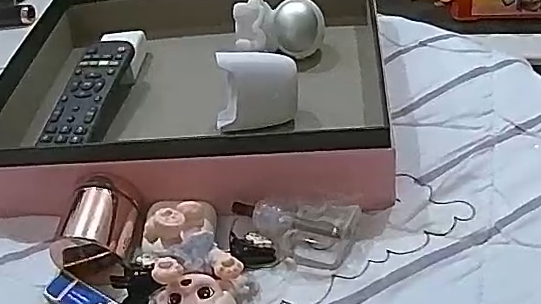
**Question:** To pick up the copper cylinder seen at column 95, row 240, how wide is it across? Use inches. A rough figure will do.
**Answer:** 2 in

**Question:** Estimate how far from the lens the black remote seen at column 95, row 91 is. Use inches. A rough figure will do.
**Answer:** 18 in

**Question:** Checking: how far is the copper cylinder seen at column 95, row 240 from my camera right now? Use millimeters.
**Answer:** 330 mm

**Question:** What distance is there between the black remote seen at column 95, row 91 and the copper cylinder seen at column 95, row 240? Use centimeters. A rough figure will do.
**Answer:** 15 cm

